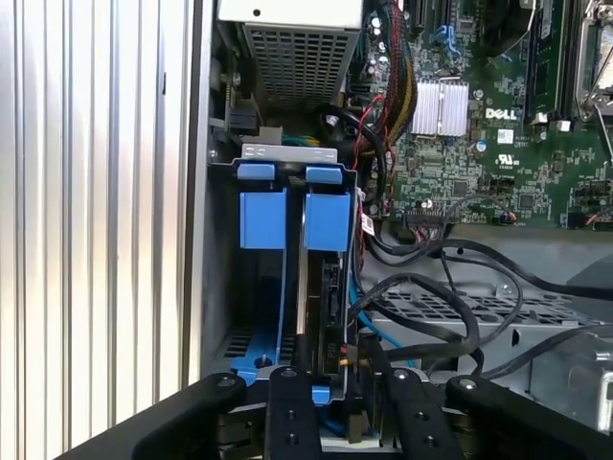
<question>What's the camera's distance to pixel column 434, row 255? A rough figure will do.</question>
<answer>about 12 in</answer>
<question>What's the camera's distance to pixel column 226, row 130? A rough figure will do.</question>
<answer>about 7 in</answer>
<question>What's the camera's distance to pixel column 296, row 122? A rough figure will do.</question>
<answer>about 12 in</answer>
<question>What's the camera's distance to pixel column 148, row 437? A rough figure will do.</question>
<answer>about 3 in</answer>
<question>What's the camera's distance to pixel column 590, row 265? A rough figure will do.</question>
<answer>about 11 in</answer>
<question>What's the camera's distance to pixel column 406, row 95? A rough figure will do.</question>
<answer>about 10 in</answer>
